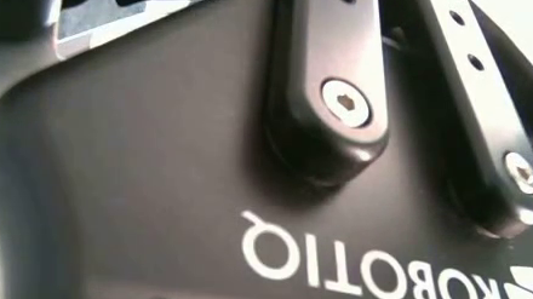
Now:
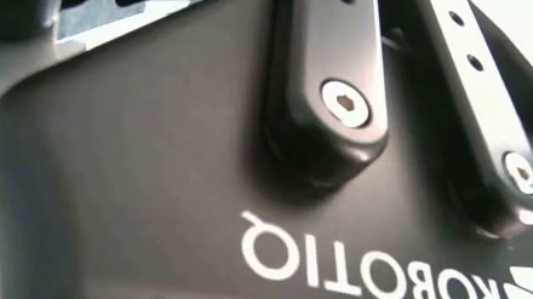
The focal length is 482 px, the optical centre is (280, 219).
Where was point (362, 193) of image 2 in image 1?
moved
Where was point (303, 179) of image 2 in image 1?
moved
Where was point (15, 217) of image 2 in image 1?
on the gripper
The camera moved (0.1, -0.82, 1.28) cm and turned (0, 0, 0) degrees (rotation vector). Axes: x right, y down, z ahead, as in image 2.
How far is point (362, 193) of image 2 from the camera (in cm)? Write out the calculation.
Match in image 1: it moved, so can't triangulate
Depth by eye ~ 8.2 cm
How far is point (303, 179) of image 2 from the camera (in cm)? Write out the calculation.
Match in image 1: it moved, so can't triangulate
Depth by eye ~ 7.7 cm
